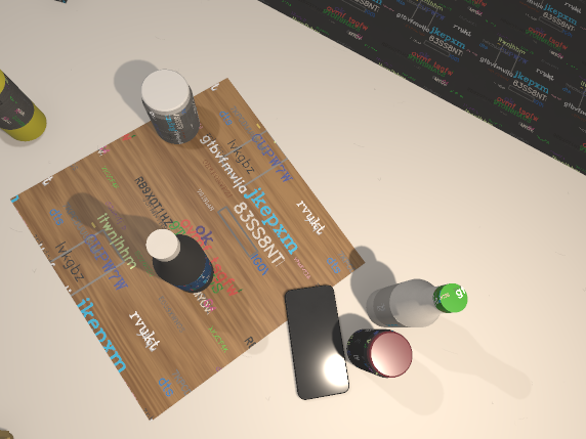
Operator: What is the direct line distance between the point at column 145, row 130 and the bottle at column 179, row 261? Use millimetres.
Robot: The direct distance between the point at column 145, row 130 and the bottle at column 179, row 261 works out to 323 millimeters.
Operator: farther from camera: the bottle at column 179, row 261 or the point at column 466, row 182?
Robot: In terms of distance to the camera, between the bottle at column 179, row 261 and the point at column 466, row 182 the larger belongs to the point at column 466, row 182.
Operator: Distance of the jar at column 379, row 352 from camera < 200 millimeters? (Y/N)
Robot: N
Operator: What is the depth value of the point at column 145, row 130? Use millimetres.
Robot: The depth of the point at column 145, row 130 is 682 millimeters.
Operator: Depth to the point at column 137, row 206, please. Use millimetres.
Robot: The point at column 137, row 206 lies at roughly 649 millimeters from the camera.
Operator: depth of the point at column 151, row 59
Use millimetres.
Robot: The range from the camera to the point at column 151, row 59 is 715 millimeters.
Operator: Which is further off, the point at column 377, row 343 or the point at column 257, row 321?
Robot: Of the point at column 377, row 343 and the point at column 257, row 321, the one sitting further away is the point at column 257, row 321.
